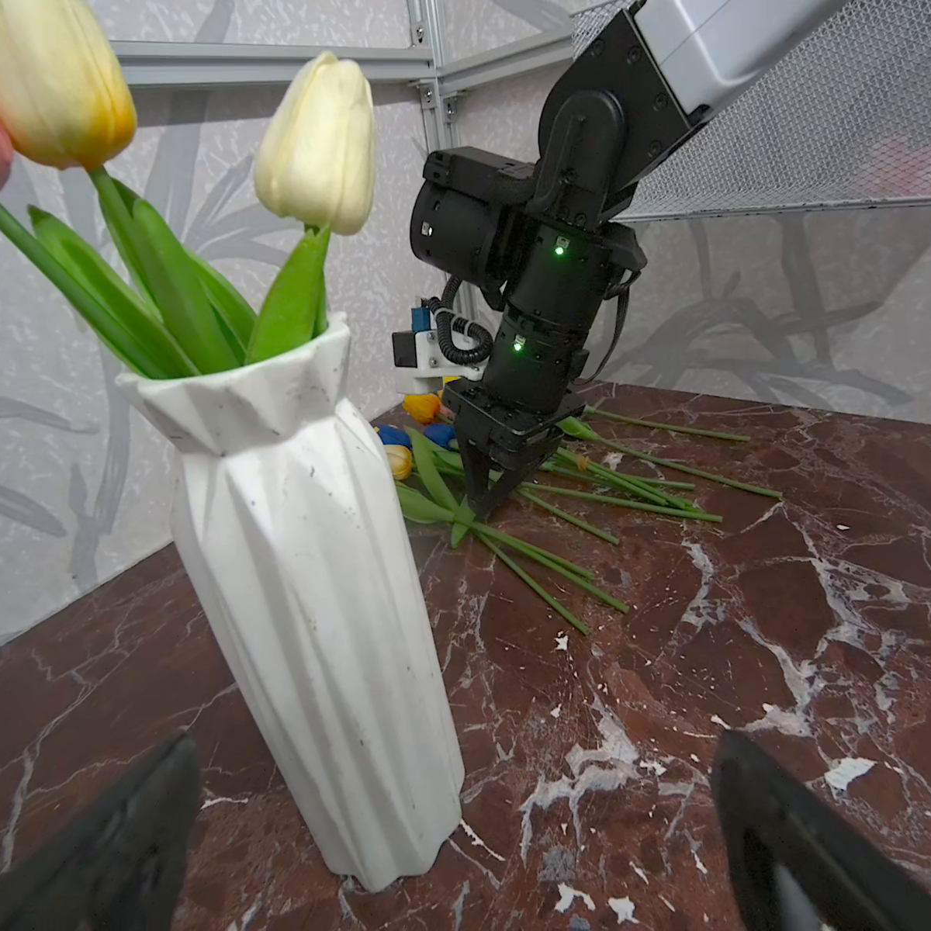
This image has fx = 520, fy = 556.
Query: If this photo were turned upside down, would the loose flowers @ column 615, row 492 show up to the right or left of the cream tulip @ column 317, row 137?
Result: left
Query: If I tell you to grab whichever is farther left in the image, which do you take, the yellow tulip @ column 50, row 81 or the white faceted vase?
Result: the yellow tulip
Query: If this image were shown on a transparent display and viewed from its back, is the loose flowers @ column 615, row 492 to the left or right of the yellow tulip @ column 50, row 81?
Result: left
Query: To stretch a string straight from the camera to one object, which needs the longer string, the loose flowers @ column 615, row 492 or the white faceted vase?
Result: the loose flowers
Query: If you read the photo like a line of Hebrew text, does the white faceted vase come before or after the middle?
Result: after
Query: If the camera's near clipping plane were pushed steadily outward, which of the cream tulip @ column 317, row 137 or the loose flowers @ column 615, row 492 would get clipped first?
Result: the cream tulip
